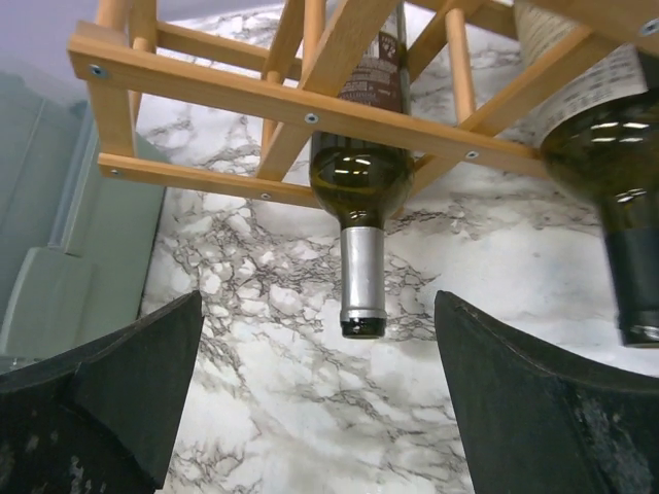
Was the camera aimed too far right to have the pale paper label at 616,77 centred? no
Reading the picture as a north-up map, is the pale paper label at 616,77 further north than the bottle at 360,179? yes
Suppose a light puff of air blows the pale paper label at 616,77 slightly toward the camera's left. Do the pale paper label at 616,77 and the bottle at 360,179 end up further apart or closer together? closer together
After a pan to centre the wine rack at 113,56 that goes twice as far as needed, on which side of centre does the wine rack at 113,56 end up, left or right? right
